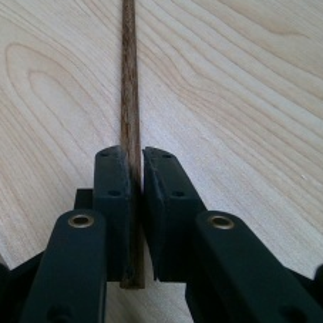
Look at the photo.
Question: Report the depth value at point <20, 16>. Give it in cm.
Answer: Close to 15.0 cm.

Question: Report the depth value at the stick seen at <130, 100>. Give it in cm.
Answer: Close to 13.4 cm.

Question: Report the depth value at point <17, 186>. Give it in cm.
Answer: Close to 10.5 cm.

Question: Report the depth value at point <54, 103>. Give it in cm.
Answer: Close to 12.7 cm.

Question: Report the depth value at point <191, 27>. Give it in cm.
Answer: Close to 16.5 cm.

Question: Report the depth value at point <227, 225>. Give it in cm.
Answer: Close to 7.4 cm.

